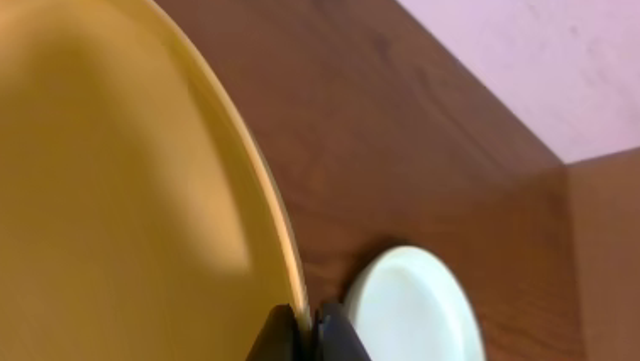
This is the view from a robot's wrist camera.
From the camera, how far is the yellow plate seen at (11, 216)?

0.146 metres

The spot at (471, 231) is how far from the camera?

0.611 metres

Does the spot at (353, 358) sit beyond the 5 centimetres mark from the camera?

yes

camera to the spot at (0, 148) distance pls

0.146 metres

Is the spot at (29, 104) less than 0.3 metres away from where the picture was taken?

yes

